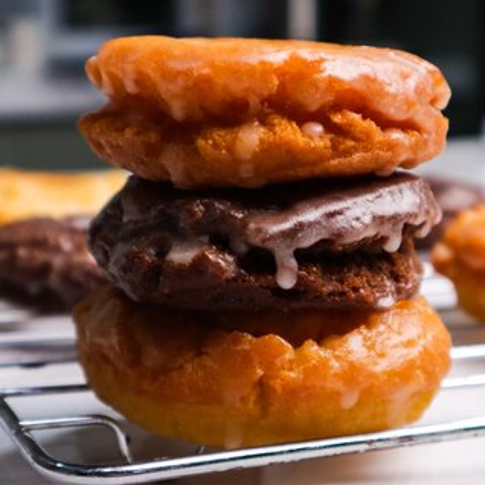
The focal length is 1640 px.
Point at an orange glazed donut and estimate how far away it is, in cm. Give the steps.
Position in the image: (261, 368)
Edges: (84, 365), (444, 374)
Span in the image = sqrt((444 - 84)^2 + (374 - 365)^2) = 360 px
Actual span ≈ 8.4 cm
Distance from the camera = focal length * actual span / span in the image = 1640 * 8.4 / 360 = 38.3 cm
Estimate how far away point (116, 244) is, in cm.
39.2
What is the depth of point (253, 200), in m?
0.379
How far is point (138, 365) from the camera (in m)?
0.391
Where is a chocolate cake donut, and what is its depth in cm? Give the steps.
Position in the image: (267, 243)
Edges: (90, 246), (438, 218)
Span in the image = sqrt((438 - 90)^2 + (246 - 218)^2) = 349 px
Actual span ≈ 8.1 cm
Distance from the camera = focal length * actual span / span in the image = 1640 * 8.1 / 349 = 38.1 cm
